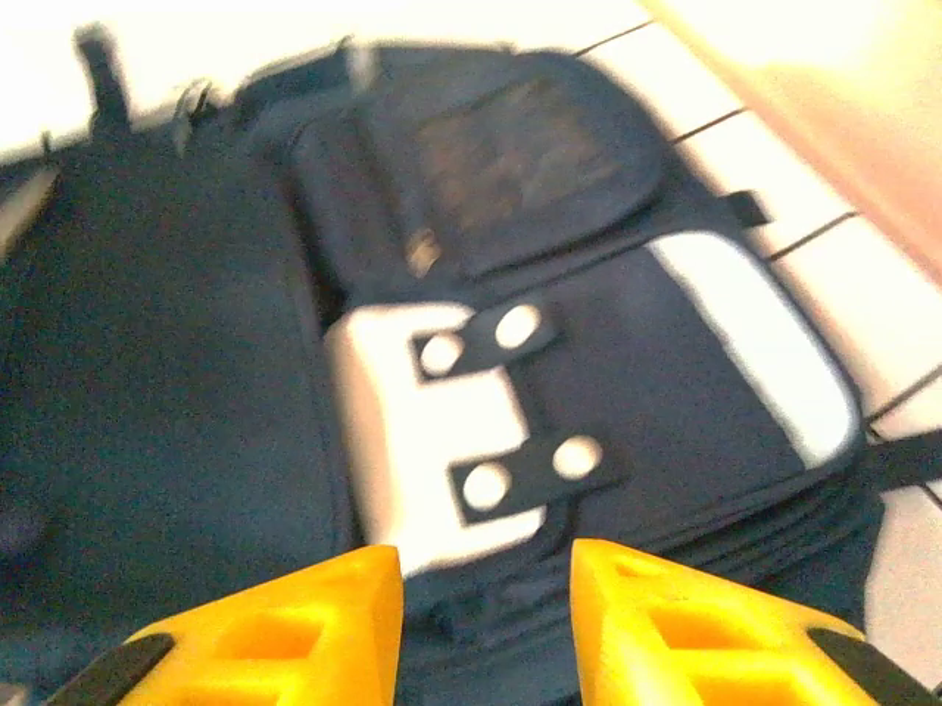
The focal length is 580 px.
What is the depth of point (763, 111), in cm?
39.2
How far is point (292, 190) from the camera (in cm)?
28.4
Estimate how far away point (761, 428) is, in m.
0.212
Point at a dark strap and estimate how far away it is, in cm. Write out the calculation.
Pixel: (904, 462)
Edges: (900, 438), (910, 484)
Size in the image = sqrt((910 - 900)^2 + (484 - 438)^2) = 47 px
True size: about 2.3 cm
Distance from the camera = focal length * true size / size in the image = 580 * 2.3 / 47 = 28.4 cm
